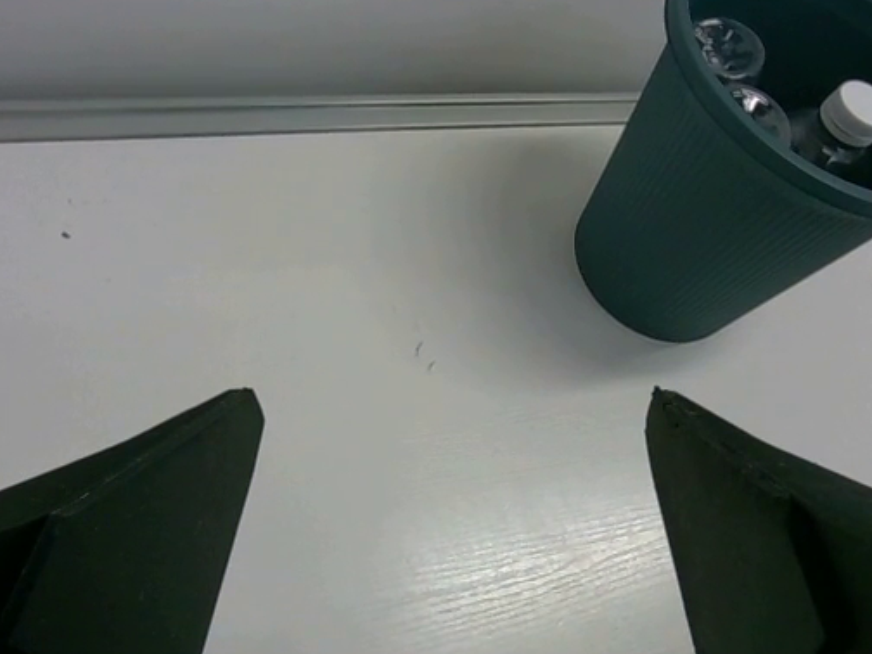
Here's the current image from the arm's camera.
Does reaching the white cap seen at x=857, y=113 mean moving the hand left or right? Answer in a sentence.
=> The white cap seen at x=857, y=113 is positioned to the gripper's right.
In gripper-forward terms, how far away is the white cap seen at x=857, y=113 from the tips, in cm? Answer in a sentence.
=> Measured along the approach axis, the fingertips are short of the white cap seen at x=857, y=113 by 28.5 centimeters.
